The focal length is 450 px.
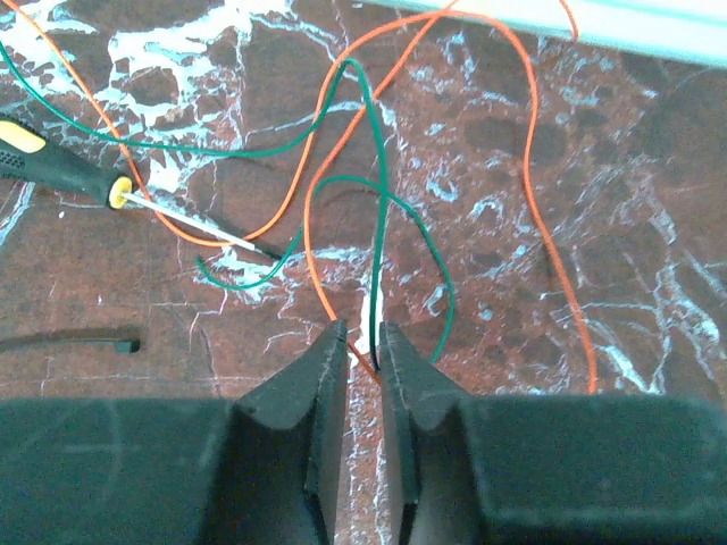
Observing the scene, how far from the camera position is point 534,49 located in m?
0.225

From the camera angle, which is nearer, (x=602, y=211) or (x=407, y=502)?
(x=407, y=502)

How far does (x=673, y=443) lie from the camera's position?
0.103 feet

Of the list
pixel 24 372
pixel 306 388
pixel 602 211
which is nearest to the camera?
pixel 306 388

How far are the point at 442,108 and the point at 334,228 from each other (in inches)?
3.16

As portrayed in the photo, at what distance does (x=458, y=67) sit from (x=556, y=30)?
5.6 cm

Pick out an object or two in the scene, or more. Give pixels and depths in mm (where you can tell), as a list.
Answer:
- yellow-and-black screwdriver (51, 159): 186 mm
- black zip tie (69, 338)

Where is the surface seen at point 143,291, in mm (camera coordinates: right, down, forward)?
(-101, 7, 200)

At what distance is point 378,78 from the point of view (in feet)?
0.715

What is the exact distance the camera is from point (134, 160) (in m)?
0.206

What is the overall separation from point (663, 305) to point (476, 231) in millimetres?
99

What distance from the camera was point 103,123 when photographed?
20.7 cm

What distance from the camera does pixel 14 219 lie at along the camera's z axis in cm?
20.0

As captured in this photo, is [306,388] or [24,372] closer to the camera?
[306,388]

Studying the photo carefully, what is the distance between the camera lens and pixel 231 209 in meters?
0.206

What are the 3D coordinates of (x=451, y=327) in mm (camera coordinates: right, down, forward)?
(39, 24, 207)

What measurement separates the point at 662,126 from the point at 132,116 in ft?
0.859

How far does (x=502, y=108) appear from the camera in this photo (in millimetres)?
220
